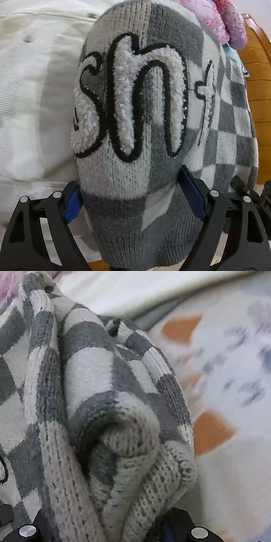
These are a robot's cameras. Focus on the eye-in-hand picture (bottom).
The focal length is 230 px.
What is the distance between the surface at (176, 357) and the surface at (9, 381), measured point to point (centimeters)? Straight line: 17.0 centimeters.
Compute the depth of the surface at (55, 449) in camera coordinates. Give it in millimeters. That's 77 millimeters.
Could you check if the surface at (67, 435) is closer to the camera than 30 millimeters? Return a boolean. False
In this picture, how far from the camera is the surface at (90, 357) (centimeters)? Somewhere near 9.7 centimeters.
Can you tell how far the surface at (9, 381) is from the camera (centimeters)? Approximately 13.8 centimeters.
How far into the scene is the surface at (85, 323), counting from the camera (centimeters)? 11.5 centimeters or so.
